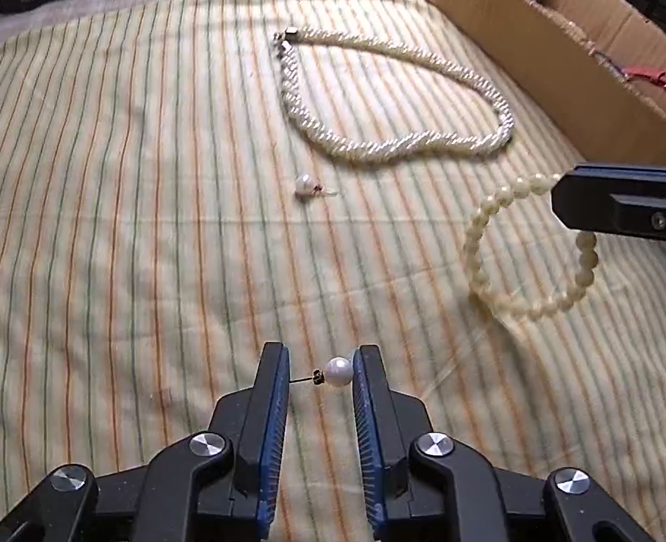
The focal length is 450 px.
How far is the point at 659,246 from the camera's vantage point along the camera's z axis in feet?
0.738

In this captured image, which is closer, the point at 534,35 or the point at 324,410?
the point at 324,410

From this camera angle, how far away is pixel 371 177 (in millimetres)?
211

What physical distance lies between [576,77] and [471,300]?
158mm

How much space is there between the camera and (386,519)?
6.9 centimetres

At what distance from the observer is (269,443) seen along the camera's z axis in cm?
8.3

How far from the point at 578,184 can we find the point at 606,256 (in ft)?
0.375

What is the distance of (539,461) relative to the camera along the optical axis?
0.509 ft

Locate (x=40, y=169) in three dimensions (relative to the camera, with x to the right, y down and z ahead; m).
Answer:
(-0.141, -0.047, 0.183)

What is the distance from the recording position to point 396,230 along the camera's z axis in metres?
0.198

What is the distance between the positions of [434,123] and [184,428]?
0.196 metres

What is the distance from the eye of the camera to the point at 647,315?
198mm

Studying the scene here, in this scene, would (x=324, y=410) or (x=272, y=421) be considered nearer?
(x=272, y=421)

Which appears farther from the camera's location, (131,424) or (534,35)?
(534,35)

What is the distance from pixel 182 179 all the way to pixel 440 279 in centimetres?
12.2

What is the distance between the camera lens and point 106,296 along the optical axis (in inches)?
6.33

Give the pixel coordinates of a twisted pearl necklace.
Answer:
[389,102]

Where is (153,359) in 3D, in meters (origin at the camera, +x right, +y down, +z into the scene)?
(-0.065, 0.033, 0.153)

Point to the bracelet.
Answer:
[524,249]

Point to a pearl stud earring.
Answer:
[335, 371]
